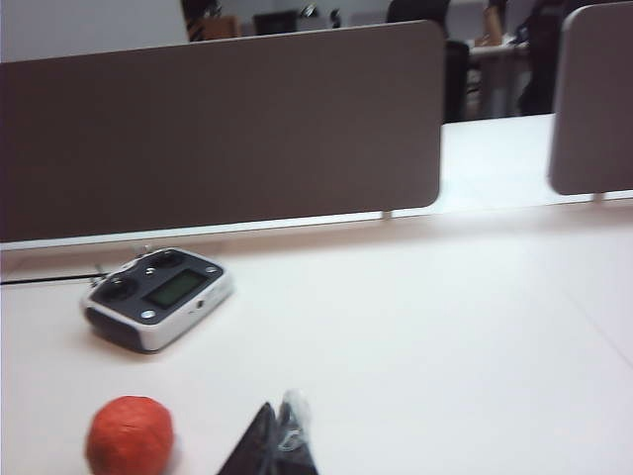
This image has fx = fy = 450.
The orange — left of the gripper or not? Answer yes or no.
yes
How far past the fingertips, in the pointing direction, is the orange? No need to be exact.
173 millimetres
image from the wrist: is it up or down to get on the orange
down
